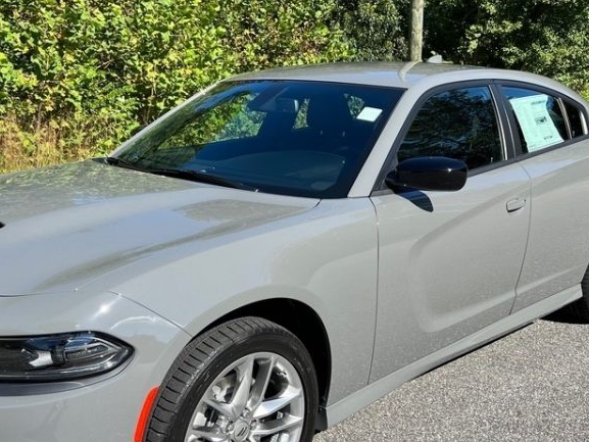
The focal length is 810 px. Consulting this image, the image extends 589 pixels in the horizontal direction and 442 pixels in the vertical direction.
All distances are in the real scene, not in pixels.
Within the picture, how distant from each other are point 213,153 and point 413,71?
109 cm

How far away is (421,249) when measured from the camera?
338 cm

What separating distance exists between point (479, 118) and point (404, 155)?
0.69 metres

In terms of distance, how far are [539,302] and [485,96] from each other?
43.8 inches

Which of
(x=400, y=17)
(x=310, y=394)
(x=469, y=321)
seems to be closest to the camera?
(x=310, y=394)

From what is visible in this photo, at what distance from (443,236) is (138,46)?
6.56 metres

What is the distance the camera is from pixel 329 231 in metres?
3.02

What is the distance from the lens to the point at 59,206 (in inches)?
122

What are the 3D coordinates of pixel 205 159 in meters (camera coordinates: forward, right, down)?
(3.74, -0.41, -0.28)

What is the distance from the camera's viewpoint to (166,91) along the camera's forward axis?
9549 millimetres

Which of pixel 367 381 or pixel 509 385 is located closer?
pixel 367 381

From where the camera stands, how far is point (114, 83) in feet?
31.0

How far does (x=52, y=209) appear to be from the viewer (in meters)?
3.07

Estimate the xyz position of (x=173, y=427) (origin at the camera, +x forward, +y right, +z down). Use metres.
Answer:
(2.46, -0.37, 0.63)

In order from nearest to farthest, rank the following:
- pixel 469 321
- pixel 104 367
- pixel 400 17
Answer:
1. pixel 104 367
2. pixel 469 321
3. pixel 400 17

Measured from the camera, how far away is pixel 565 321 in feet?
16.4

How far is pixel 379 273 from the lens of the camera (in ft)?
10.5

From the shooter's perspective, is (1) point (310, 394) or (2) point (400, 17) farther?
(2) point (400, 17)

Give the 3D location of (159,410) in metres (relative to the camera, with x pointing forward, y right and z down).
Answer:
(2.44, -0.41, 0.58)

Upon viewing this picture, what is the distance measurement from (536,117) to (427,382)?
1525 mm

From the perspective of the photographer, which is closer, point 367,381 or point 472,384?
point 367,381

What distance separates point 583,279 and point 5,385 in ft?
11.4

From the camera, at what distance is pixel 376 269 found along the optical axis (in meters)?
3.18
